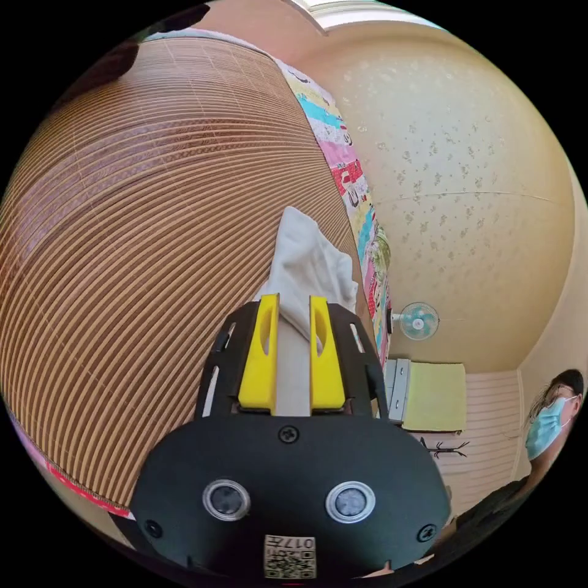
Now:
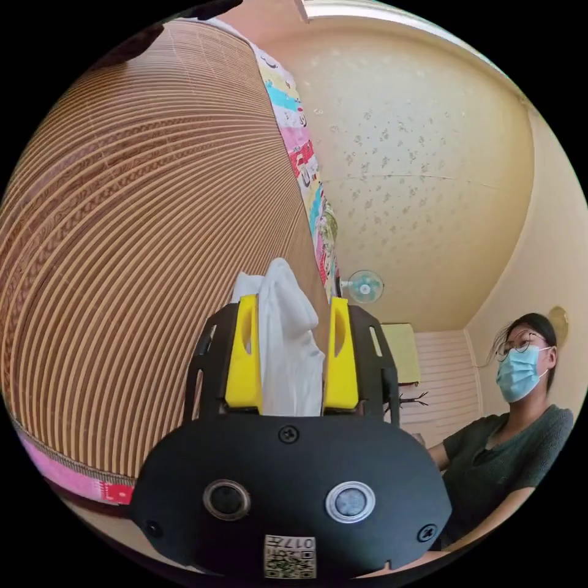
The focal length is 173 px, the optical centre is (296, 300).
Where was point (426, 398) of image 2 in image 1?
[466, 448]
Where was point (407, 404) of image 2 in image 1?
[445, 454]
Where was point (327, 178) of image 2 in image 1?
[379, 200]
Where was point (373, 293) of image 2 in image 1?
[428, 328]
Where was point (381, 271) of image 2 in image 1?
[437, 304]
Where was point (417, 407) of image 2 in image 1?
[454, 458]
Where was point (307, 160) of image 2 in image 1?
[354, 179]
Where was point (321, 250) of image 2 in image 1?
[372, 279]
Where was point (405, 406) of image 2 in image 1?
[442, 456]
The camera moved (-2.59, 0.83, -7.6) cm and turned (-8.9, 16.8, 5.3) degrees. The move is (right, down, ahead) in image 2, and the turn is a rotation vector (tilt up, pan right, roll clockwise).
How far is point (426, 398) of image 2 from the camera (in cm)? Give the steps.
Match in image 1: (466, 448)
Lens distortion: too large to triangulate
Depth ≈ 193.3 cm
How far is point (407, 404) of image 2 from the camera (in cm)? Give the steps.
Match in image 1: (445, 454)
Lens distortion: too large to triangulate
Depth ≈ 195.3 cm
